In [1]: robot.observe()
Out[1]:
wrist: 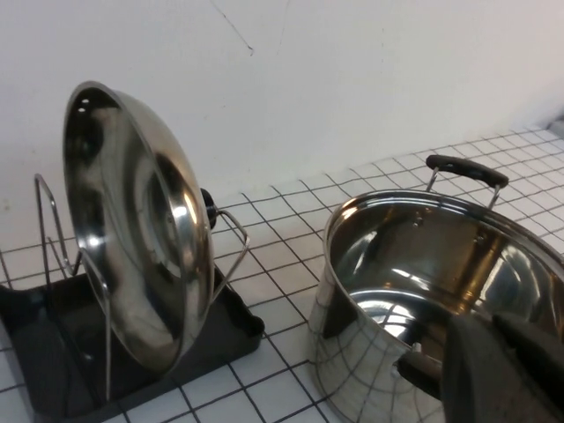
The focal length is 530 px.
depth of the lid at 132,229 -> 45.9 centimetres
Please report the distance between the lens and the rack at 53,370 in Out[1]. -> 47.4 centimetres
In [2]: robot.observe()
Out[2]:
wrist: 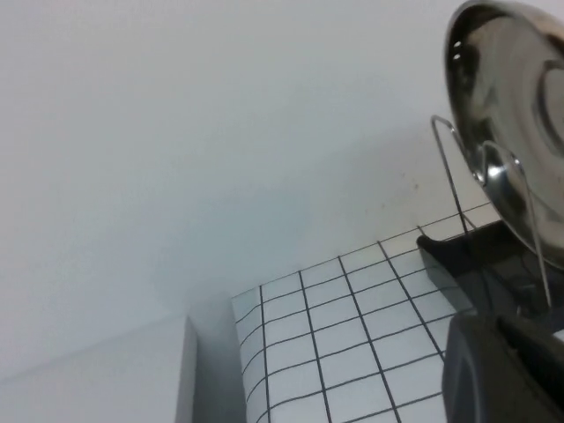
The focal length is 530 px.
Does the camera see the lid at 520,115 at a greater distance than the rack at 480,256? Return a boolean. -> false
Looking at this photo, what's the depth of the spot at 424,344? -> 45.7 centimetres
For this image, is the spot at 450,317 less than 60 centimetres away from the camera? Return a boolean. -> true
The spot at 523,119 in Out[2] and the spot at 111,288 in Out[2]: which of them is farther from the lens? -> the spot at 111,288 in Out[2]
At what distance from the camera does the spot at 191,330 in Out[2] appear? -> 62.8 centimetres
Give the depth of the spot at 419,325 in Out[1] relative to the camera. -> 53.8 centimetres
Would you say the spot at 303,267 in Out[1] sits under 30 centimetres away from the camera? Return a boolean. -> false
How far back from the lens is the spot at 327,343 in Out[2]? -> 50.2 centimetres
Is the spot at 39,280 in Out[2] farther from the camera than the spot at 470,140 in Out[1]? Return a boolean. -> false
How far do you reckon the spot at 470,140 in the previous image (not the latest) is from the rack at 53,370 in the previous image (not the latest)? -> 79.0 centimetres
